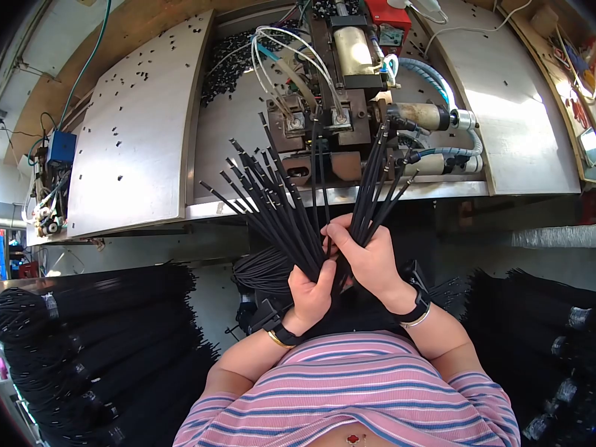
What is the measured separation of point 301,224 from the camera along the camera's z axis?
0.26 metres

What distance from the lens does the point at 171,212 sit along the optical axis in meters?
0.34

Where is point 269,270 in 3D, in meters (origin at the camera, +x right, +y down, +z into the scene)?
(-0.056, 0.093, 0.442)

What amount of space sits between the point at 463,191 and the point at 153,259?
1.53 metres

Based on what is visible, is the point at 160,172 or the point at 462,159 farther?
the point at 160,172

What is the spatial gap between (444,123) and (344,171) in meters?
0.15

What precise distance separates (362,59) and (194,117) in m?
0.32

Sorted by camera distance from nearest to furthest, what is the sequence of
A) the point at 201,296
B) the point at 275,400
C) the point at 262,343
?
the point at 275,400, the point at 262,343, the point at 201,296

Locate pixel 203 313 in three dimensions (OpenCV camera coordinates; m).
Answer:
(-0.493, 0.462, 1.045)

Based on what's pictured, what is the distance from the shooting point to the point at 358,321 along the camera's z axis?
39.3 cm

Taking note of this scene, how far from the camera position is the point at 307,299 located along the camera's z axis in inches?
11.98

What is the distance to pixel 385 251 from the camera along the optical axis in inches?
10.34

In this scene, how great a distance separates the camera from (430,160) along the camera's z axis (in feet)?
0.81

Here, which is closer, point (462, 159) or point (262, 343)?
point (462, 159)

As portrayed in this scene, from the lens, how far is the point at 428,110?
0.23 meters

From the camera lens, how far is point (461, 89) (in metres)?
0.28

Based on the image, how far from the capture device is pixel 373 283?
264 millimetres

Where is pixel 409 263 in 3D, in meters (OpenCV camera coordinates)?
(0.172, 0.061, 0.322)

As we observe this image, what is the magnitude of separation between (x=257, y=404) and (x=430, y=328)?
264 mm

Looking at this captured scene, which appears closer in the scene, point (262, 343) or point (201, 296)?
point (262, 343)

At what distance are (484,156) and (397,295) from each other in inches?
10.61

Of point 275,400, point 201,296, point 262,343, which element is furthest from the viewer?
point 201,296

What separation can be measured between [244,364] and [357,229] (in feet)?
0.95
